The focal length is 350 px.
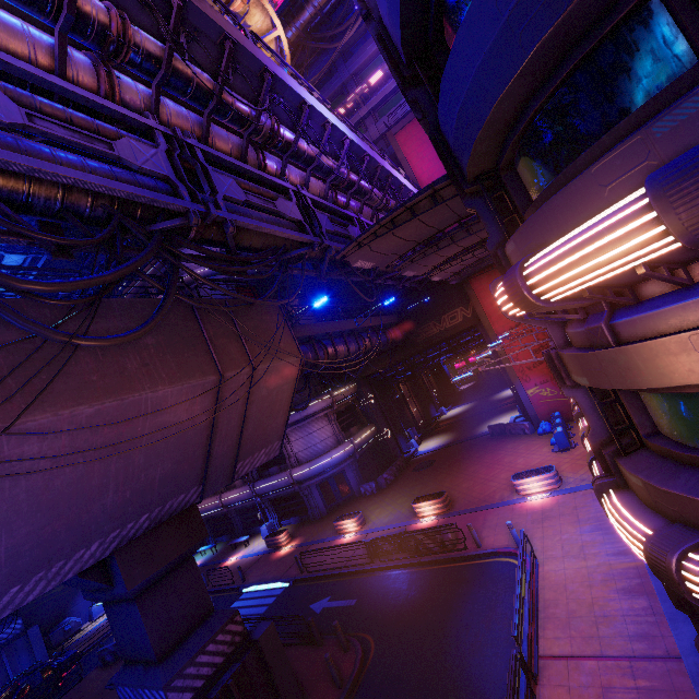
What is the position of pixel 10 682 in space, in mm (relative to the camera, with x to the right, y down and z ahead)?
(-20831, 20429, 21469)

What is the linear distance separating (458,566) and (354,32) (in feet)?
157

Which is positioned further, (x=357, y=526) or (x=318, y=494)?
(x=318, y=494)

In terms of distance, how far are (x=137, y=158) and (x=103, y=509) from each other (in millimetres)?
8520

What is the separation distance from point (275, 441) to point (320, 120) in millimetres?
13128

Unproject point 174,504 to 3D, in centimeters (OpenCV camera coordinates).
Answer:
(-563, 496, 1122)

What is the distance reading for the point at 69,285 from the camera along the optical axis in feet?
19.1

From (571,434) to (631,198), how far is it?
23.1 metres

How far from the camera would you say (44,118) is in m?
6.12

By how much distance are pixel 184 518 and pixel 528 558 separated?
12.7 m

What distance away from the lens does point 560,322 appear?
7.16 m

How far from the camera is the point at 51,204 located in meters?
6.46

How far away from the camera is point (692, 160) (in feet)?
10.5

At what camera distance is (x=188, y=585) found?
11.2m

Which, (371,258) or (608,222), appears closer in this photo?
(608,222)

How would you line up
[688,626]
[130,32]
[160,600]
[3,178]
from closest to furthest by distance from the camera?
[3,178], [130,32], [688,626], [160,600]

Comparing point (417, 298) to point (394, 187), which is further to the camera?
point (417, 298)

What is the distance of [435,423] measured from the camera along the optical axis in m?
43.2

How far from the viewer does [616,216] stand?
3838 millimetres

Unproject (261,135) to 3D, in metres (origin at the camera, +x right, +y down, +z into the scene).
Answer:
(-2.92, -7.09, 11.60)

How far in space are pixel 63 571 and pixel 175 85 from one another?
41.0ft

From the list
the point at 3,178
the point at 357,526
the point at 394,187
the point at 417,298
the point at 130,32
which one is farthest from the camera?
the point at 417,298

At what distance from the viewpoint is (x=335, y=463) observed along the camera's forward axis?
29125mm
